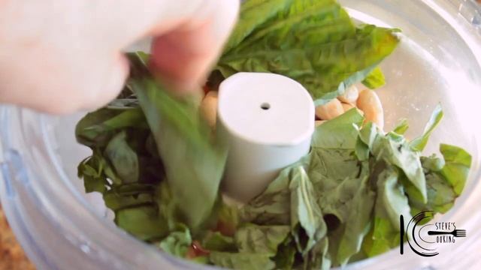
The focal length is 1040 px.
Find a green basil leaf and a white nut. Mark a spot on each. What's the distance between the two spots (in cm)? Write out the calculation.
Green basil leaf: at (428, 130), depth ≈ 45.1 cm
White nut: at (371, 107), depth ≈ 47.1 cm
Difference in the image plane ≈ 2.4 cm
Depth difference = 47.1 − 45.1 = 2.0 cm
Distance = √(difference in the image plane² + depth difference²) = √(2.4² + 2.0²) = 3.1 cm
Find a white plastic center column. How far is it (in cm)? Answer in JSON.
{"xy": [261, 130], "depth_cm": 40.8}
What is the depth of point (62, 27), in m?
0.29
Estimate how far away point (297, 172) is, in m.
0.41
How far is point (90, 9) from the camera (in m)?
0.30
